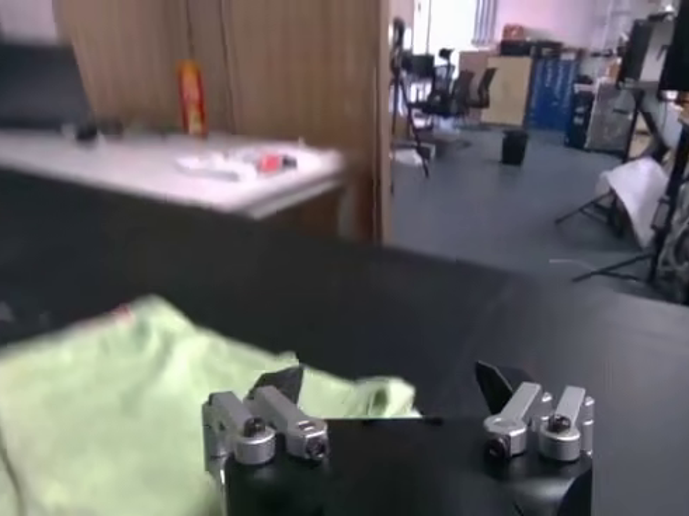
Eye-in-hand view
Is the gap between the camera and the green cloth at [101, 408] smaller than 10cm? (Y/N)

N.

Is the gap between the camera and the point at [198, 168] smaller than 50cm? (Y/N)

N.

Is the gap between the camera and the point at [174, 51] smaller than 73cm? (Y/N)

N.

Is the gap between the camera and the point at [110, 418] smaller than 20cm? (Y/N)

N.

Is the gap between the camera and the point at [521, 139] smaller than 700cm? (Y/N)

Y.

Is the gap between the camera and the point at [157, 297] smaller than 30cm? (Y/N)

N.

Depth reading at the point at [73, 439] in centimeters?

About 26.1cm.

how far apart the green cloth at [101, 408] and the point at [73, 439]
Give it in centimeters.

About 2.6cm.

